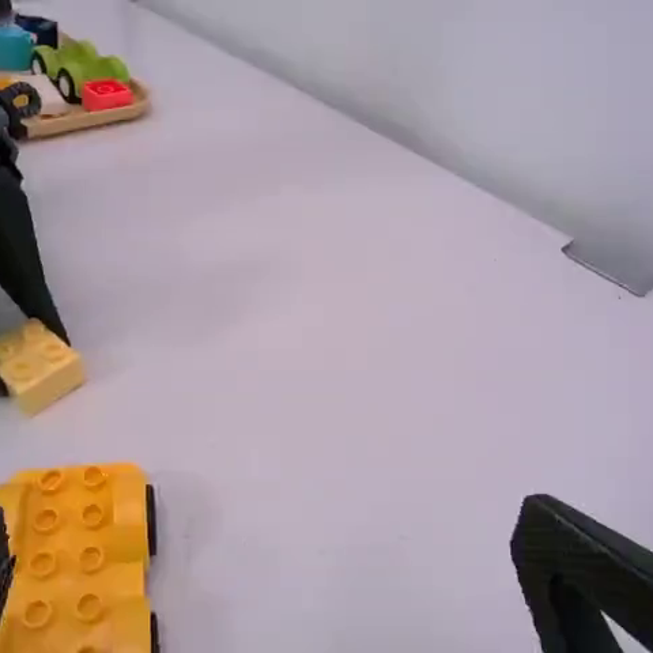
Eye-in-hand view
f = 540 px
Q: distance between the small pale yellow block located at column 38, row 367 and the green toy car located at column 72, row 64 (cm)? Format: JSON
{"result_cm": 35.1}
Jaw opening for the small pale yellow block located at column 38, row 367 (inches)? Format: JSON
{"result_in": 1.2}
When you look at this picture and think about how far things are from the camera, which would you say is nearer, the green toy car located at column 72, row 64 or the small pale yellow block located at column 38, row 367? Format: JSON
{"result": "small pale yellow block"}
